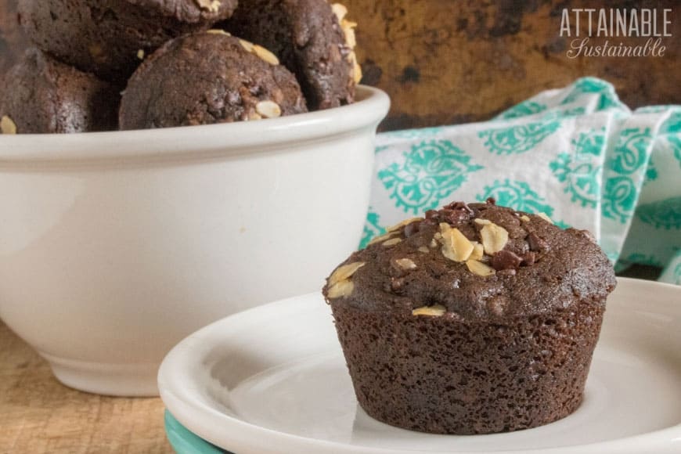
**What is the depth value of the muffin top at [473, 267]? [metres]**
0.363 m

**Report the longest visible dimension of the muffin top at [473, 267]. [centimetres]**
7.2 cm

